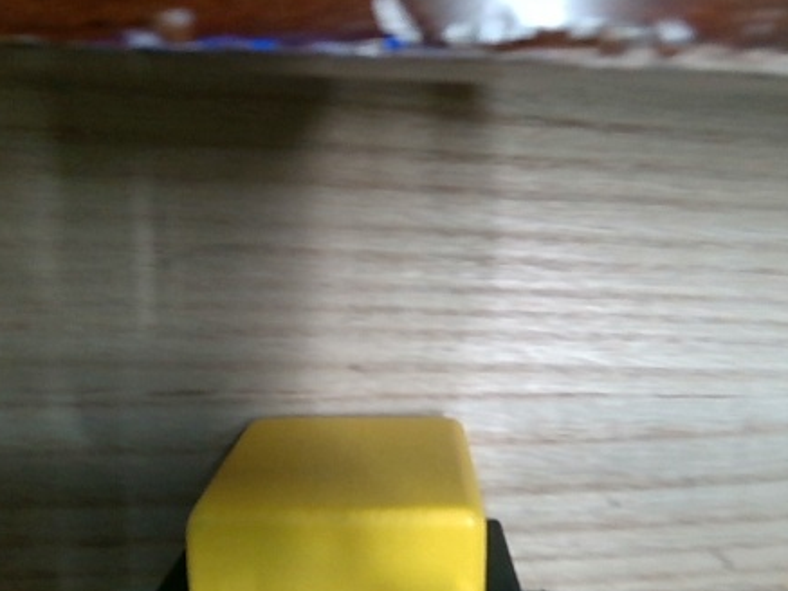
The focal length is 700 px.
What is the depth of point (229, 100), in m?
0.153
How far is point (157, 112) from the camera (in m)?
0.151
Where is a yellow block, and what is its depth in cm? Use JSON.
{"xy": [336, 534], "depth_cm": 11.3}
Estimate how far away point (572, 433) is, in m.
0.174
